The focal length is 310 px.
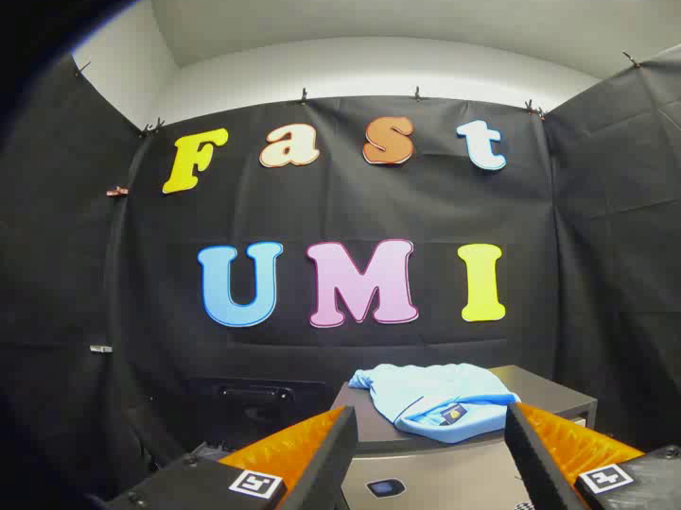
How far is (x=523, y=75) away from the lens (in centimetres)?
126.6

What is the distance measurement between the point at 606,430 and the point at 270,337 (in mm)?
1119

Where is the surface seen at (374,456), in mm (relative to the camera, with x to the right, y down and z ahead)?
(20, 277, 300)

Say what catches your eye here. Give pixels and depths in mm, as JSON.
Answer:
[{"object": "folded light-blue garment", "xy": [435, 400], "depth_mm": 369}, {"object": "dark grey washing machine", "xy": [443, 502], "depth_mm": 272}]

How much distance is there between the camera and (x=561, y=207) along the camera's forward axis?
35.26 inches

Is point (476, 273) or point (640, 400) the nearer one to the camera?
point (640, 400)

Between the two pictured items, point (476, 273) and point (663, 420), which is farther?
point (476, 273)

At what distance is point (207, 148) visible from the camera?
1210 mm

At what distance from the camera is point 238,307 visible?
99.7 centimetres

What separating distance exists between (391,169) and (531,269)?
2.114ft

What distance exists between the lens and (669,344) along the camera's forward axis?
39.5 cm

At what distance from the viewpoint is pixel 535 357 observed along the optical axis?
0.824 metres

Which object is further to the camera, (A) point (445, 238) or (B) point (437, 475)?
(A) point (445, 238)

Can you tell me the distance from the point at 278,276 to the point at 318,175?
431 mm

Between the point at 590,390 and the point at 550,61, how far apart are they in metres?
2.276

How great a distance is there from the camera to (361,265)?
98.8 cm

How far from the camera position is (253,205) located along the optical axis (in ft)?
3.593

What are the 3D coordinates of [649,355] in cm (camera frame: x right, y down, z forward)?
(76.4, 29.2, 45.0)
